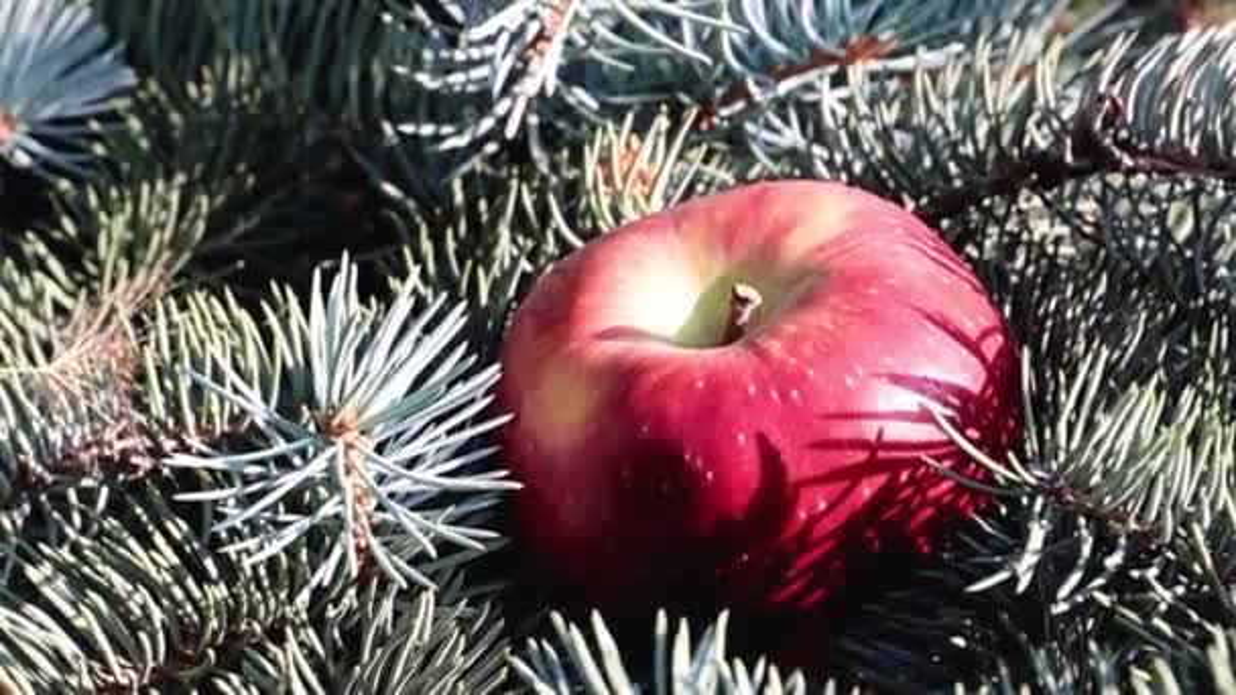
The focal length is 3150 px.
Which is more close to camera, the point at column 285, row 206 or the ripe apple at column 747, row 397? ripe apple at column 747, row 397
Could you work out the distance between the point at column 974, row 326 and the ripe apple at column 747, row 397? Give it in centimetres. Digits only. 4.1
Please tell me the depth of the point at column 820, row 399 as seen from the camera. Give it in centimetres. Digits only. 46.3
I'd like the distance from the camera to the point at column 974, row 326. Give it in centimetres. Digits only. 48.0
